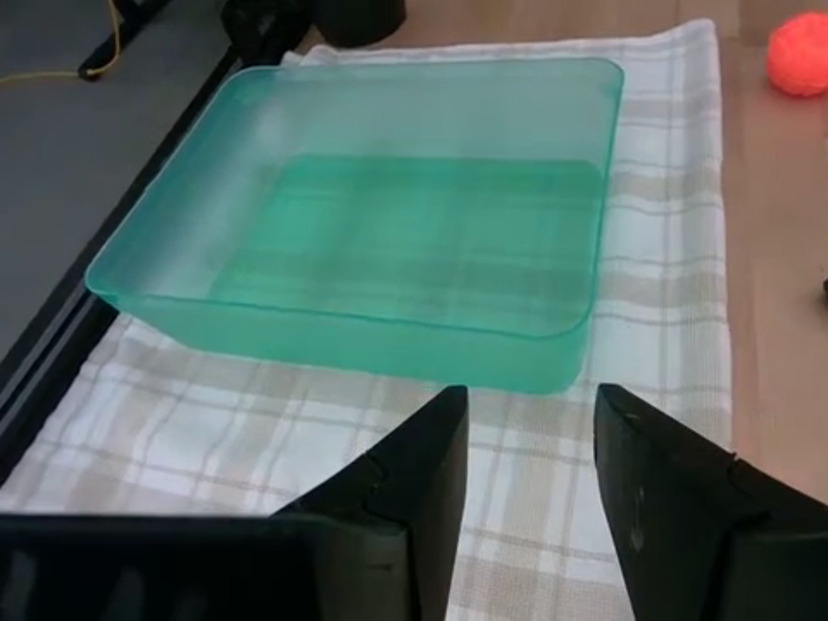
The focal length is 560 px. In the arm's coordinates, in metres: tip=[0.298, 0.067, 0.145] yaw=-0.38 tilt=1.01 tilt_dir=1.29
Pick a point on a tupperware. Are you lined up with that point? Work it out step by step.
Tupperware: pixel (392, 225)
Going straight down, the gripper lands at: (567, 582)
Error right in the image ≈ -0.091 m
Error up in the image ≈ 0.211 m
Image right, in the arm's axes = (cos(yaw), sin(yaw)) = (cos(-0.38), sin(-0.38)) = (0.929, -0.371)
Image up, in the arm's axes = (-sin(yaw), cos(yaw)) = (0.371, 0.929)
Move = error right × image right + error up × image up = -0.091 × (0.929, -0.371) + 0.211 × (0.371, 0.929) = (-0.006, 0.230) m
Goal = tip + move = (0.298, 0.067) + (-0.006, 0.230) = (0.292, 0.297) m
Distance to move = √((-0.006)² + 0.230²) = 0.230 m
Lined up (within 0.02 m)? 0.230 ≥ 0.02, so no
